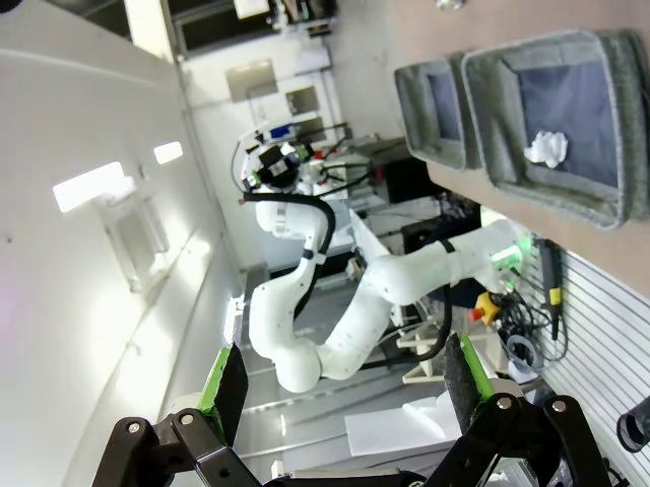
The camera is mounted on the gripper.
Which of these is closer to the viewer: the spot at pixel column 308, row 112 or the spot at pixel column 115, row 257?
The spot at pixel column 115, row 257.
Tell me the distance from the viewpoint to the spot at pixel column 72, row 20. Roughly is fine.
2.3 m.
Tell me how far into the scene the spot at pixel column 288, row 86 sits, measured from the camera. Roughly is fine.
5.3 m.
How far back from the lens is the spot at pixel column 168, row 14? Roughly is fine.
4.6 m.
